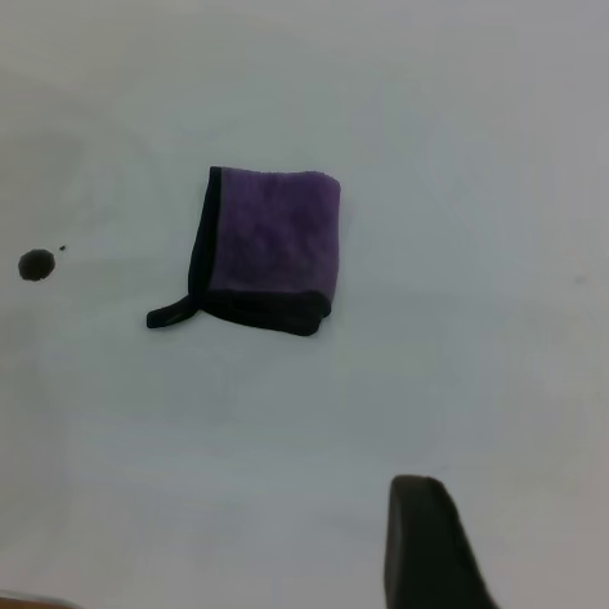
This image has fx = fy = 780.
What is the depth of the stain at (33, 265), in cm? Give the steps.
Real span: about 2.6 cm
Edges: (18, 265), (54, 265)
Apparent span = 54 - 18 = 36 px
Distance = focal length * real span / apparent span = 780 * 2.6 / 36 = 56.3 cm
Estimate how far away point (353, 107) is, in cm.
64.2
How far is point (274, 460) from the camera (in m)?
0.494
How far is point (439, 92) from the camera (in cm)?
64.7
